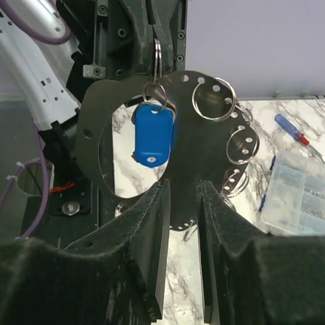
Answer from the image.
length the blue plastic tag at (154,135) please 3.7 centimeters.
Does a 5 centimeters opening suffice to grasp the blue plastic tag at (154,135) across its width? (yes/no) Yes.
